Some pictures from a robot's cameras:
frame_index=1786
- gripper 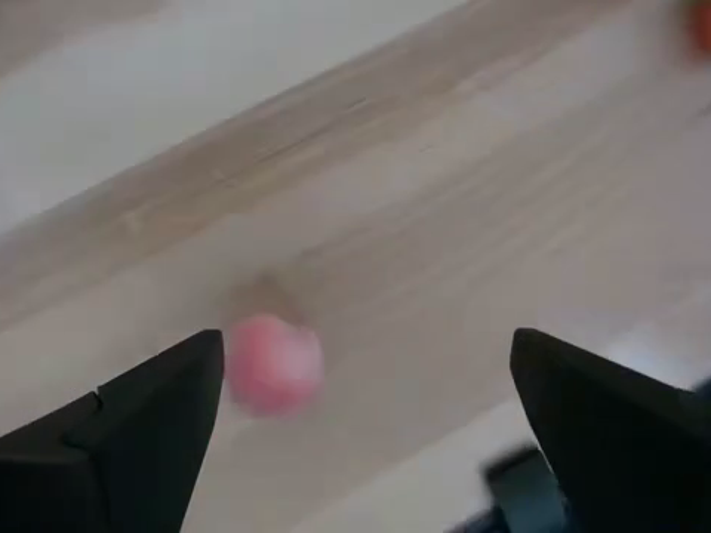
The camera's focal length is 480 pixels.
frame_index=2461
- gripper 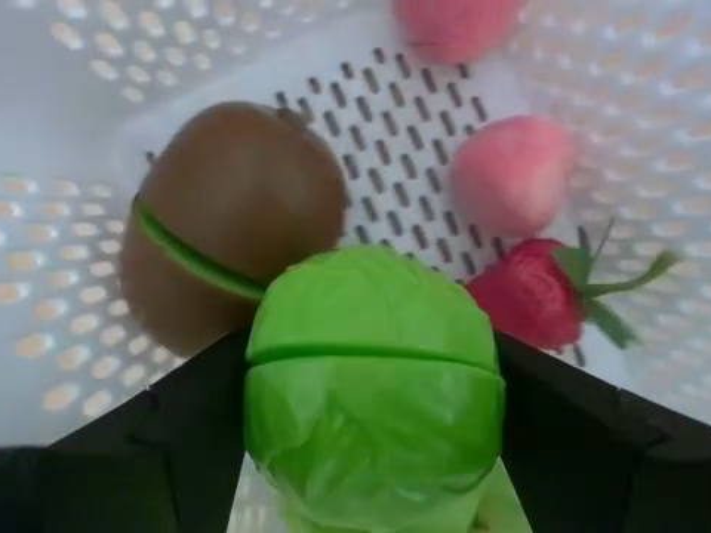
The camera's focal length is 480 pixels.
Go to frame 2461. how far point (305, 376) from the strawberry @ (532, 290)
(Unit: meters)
0.078 meters.

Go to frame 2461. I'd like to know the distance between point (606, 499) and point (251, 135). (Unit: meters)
0.088 meters.

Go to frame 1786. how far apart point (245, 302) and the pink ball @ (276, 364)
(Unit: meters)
0.027 meters.

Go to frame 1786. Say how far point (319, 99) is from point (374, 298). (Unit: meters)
0.069 meters.

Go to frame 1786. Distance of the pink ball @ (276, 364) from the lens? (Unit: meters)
0.144 meters.

